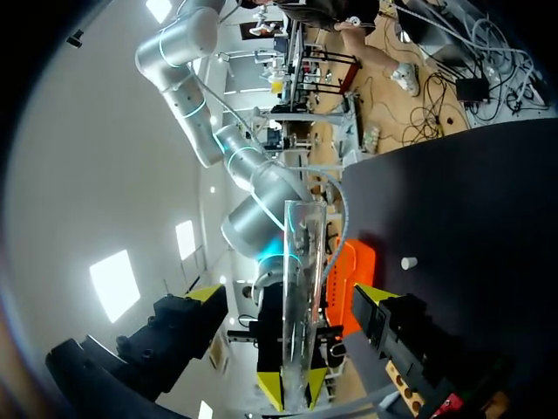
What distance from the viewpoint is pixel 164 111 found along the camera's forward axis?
1978 millimetres

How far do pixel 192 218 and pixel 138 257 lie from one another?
169.7cm

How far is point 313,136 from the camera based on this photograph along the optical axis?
4.110 metres

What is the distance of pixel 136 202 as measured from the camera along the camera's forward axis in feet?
5.345

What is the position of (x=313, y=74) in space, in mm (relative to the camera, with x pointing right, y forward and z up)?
(502, 2860, 2877)

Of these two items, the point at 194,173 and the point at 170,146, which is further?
the point at 194,173

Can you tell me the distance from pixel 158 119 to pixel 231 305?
519.0cm

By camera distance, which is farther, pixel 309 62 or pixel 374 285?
pixel 309 62

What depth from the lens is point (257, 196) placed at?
338 millimetres

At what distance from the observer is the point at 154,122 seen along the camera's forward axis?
181.1 centimetres

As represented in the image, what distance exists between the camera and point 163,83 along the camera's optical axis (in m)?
0.266

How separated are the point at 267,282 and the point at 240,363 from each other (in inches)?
218.22

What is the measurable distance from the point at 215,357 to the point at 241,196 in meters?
4.255

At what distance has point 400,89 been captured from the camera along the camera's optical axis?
1.022 meters

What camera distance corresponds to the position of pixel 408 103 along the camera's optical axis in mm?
989

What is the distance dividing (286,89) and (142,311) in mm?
5087

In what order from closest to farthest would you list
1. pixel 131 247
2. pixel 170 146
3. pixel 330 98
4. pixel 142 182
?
pixel 131 247 → pixel 142 182 → pixel 170 146 → pixel 330 98

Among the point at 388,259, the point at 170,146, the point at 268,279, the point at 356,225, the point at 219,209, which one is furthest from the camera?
the point at 219,209

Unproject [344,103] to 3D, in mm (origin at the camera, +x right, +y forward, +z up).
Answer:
(695, 1887, 1416)

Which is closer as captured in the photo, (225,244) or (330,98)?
(330,98)

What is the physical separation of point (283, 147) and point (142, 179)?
3067 millimetres

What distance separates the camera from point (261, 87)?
4588 millimetres

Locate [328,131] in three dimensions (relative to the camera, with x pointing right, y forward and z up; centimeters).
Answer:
(72.0, 302.9, 157.2)
